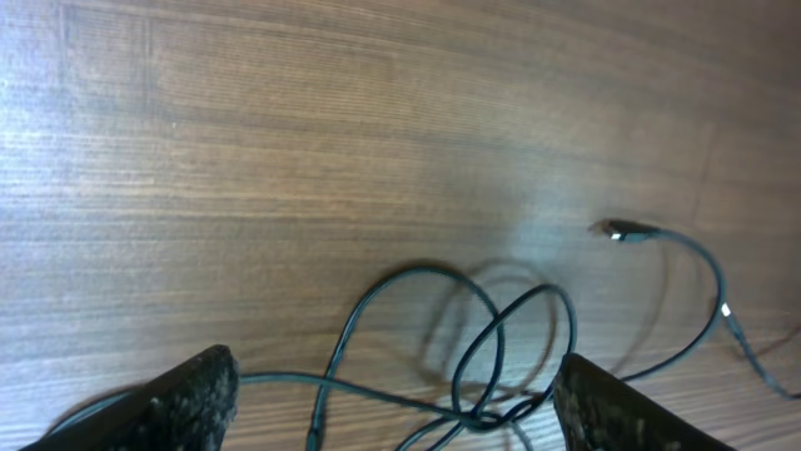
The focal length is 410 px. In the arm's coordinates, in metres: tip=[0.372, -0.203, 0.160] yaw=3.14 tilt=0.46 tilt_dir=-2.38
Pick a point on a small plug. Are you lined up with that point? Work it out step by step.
Small plug: pixel (623, 231)
Going straight down, the gripper lands at: (307, 241)
Error right in the picture: about 0.256 m
Error up in the picture: about -0.003 m
Picture right, in the arm's axes = (cos(yaw), sin(yaw)) = (cos(3.14), sin(3.14)) = (-1.000, 0.002)
Picture up, in the arm's axes = (-sin(yaw), cos(yaw)) = (-0.002, -1.000)
Move = error right * picture right + error up * picture up = 0.256 * (-1.000, 0.002) + (-0.003) * (-0.002, -1.000) = (-0.256, 0.004) m
Target = tip + move = (0.372, -0.203) + (-0.256, 0.004) = (0.116, -0.199) m
Distance to move = sqrt((-0.256)^2 + 0.004^2) = 0.256 m
Lined up (within 0.02 m)? 0.256 >= 0.02, so no
